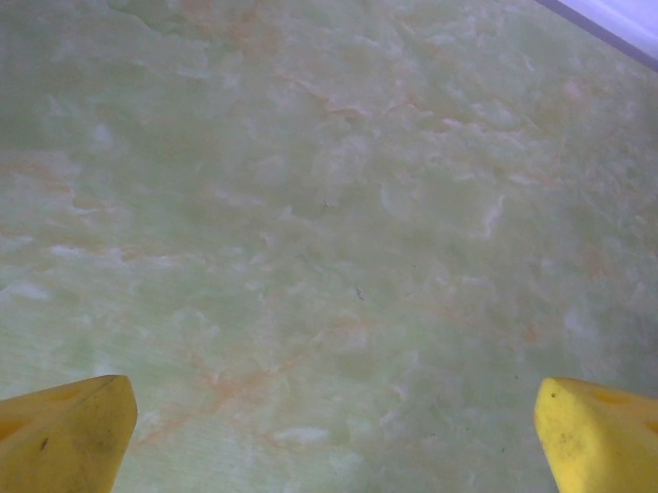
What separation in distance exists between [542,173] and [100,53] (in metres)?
0.334

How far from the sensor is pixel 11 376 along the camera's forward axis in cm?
19.0

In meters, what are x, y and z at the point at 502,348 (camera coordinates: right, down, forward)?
(0.119, 0.070, 0.276)

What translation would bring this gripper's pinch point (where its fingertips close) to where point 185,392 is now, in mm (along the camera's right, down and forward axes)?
(-76, 47, 115)

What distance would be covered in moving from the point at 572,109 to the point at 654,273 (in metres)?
0.161

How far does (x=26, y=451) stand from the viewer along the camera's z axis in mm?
63

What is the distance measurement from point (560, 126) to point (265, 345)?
31.7 centimetres

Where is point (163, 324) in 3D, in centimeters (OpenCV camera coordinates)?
(-8.9, 4.2, 21.6)

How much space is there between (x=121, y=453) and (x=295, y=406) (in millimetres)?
144

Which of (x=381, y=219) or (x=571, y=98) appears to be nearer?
(x=381, y=219)

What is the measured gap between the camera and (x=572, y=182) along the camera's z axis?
0.341 meters

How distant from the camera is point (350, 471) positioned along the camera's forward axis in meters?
0.224

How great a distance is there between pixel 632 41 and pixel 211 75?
1.445 feet

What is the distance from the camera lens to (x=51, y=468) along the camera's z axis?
0.226 feet

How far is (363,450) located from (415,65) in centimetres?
28.2

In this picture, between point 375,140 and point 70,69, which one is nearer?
point 70,69

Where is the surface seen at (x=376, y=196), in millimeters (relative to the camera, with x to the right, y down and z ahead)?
(33, -34, 278)

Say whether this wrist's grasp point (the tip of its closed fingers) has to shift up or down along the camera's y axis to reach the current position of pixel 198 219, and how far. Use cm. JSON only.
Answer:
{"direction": "up", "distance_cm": 4.6}

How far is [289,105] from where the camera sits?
27.6 centimetres

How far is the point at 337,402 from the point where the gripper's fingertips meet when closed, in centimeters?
15.0

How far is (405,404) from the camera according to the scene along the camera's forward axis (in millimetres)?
245

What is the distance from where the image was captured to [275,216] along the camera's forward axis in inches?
9.91

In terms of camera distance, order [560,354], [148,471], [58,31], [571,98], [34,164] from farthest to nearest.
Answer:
[571,98] > [560,354] > [58,31] > [34,164] > [148,471]

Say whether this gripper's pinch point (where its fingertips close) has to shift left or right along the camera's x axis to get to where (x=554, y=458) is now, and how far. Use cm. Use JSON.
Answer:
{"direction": "right", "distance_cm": 4.8}

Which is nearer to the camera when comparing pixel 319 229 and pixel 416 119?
pixel 319 229

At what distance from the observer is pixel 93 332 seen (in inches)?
8.07

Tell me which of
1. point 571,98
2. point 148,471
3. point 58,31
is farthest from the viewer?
point 571,98
